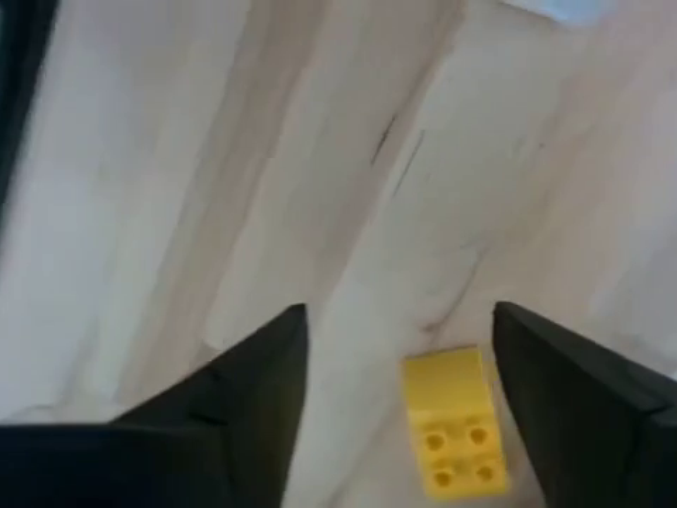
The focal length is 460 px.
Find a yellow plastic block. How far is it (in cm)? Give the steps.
Position in the image: (456, 436)
Edge pixels: (410, 435), (496, 417)
Apparent size = √((496 - 410)² + (435 - 417)²) = 88 px
Physical size ≈ 3.2 cm
Depth = focal length · physical size / apparent size = 460 · 3.2 / 88 = 16.7 cm
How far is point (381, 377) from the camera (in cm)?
18.9
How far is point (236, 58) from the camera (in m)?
0.168
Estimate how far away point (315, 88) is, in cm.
16.8
